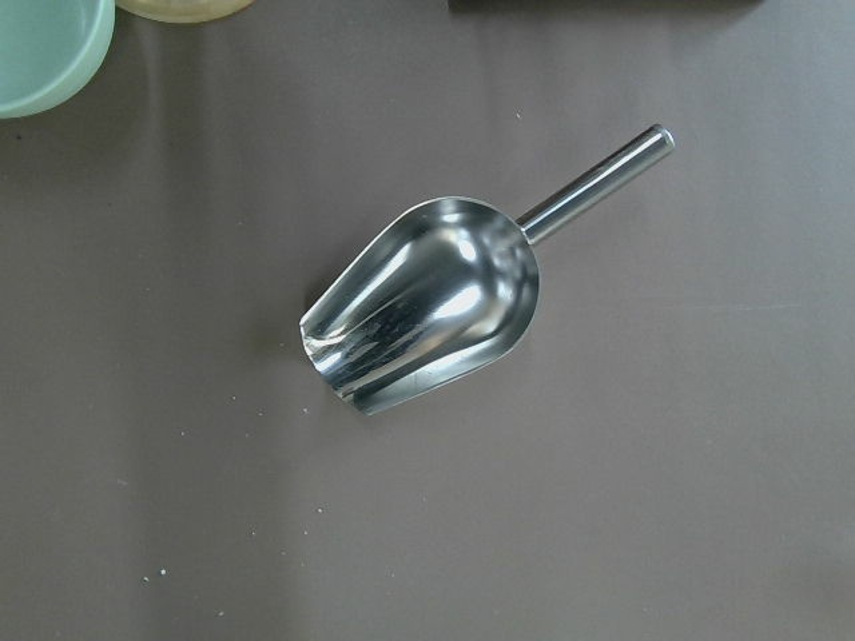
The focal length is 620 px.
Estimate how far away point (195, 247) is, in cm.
37.2
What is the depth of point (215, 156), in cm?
37.1
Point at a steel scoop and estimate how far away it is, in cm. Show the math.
Position in the image: (428, 305)
Edges: (437, 197), (537, 298)
Size in the image = √((537 - 437)² + (298 - 197)²) = 142 px
True size ≈ 7.8 cm
Distance = focal length × true size / size in the image = 620 × 7.8 / 142 = 34.1 cm
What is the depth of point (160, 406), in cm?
37.4
